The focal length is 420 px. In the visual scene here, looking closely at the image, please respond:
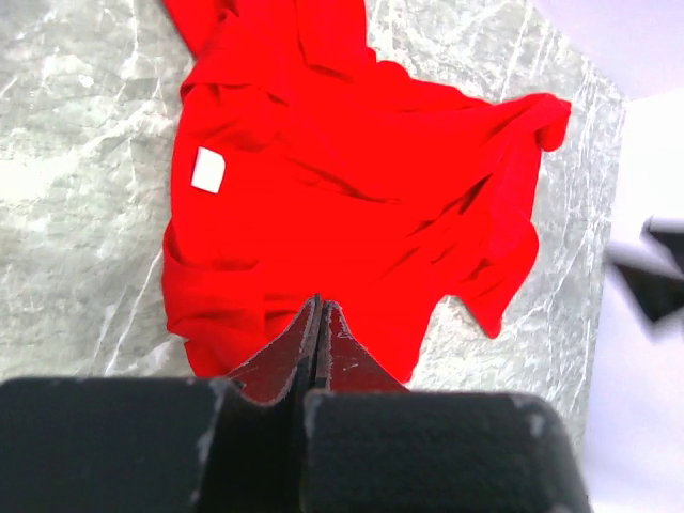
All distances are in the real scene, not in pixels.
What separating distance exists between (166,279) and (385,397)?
0.874 ft

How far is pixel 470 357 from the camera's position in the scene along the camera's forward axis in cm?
49.9

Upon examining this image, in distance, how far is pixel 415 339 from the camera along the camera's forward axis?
0.37 m

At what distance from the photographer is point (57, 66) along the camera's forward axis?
242mm

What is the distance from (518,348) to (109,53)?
0.55 meters

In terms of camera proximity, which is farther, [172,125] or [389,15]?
[389,15]

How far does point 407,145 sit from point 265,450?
1.209ft

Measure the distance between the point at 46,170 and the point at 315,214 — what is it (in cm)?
18.3

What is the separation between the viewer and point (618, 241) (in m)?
0.72

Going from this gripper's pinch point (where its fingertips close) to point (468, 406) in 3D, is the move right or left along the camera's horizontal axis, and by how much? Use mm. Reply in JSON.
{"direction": "right", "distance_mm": 16}

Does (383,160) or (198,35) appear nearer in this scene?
(198,35)

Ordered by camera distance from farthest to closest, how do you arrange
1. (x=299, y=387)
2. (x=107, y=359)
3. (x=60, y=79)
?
(x=107, y=359)
(x=60, y=79)
(x=299, y=387)

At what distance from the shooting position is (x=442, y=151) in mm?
412

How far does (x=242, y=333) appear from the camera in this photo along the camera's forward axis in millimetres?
297

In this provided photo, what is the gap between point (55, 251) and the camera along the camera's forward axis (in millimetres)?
248

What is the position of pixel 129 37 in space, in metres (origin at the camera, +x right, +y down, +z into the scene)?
(-0.134, -0.141, 0.263)

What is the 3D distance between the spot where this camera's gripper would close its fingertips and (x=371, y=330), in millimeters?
217

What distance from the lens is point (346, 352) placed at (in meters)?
0.10

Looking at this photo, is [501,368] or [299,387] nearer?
[299,387]

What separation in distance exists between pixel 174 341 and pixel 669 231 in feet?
1.43

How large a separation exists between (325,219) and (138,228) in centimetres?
14.2

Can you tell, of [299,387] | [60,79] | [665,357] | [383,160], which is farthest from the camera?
[665,357]

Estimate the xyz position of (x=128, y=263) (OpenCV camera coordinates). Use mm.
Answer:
(-139, 3, 272)

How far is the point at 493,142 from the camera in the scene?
440 millimetres

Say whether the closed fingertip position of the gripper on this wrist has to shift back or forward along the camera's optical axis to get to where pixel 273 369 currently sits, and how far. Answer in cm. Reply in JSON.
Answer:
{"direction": "back", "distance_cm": 6.4}

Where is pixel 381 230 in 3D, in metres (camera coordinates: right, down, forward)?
(0.037, -0.026, 0.383)

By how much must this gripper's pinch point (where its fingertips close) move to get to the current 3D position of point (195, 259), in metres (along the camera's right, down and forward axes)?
(-0.093, -0.018, 0.136)
